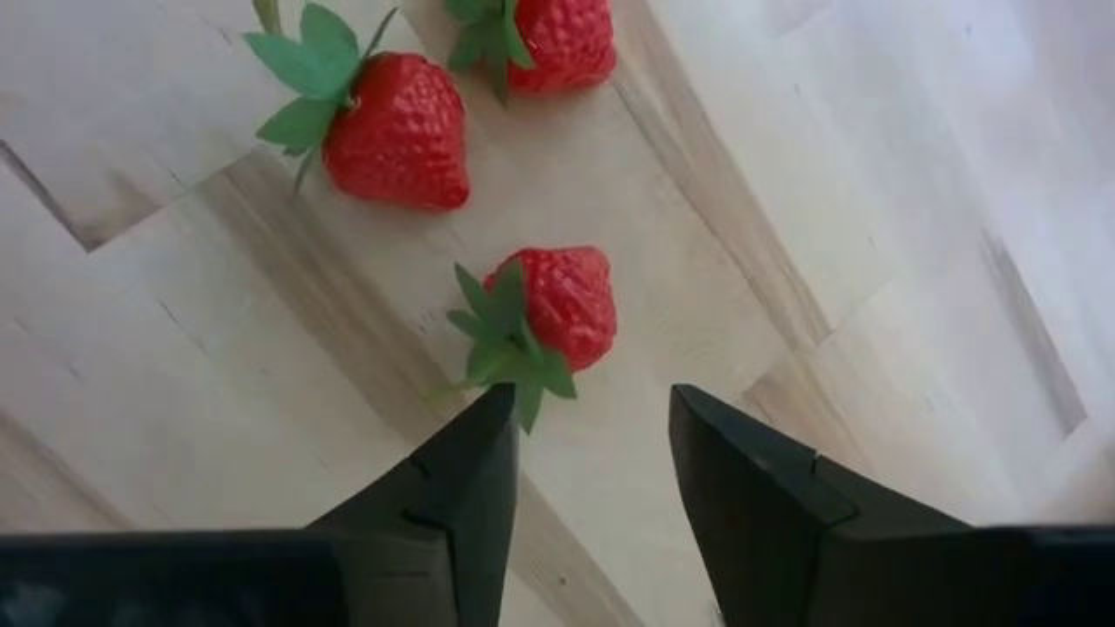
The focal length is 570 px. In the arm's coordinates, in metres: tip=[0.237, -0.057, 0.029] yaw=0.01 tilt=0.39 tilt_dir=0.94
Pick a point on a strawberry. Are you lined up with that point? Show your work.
Strawberry: at (556, 305)
Going straight down, the gripper lands at: (568, 381)
Error right in the picture: about -0.005 m
Error up in the picture: about 0.019 m
Picture right, in the arm's axes = (cos(yaw), sin(yaw)) = (cos(0.01), sin(0.01)) = (1.000, 0.010)
Picture up, in the arm's axes = (-sin(yaw), cos(yaw)) = (-0.010, 1.000)
Move = error right * picture right + error up * picture up = -0.005 * (1.000, 0.010) + 0.019 * (-0.010, 1.000) = (-0.005, 0.019) m
Target = tip + move = (0.237, -0.057) + (-0.005, 0.019) = (0.232, -0.038) m
Distance to move = sqrt((-0.005)^2 + 0.019^2) = 0.01965 m
Lined up (within 0.02 m)? 0.01965 < 0.02, so yes
